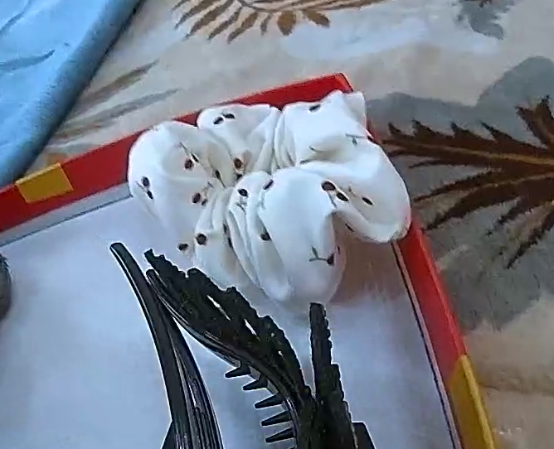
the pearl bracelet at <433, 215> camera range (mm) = not in view
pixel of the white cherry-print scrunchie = <274, 188>
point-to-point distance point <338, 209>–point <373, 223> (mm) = 11
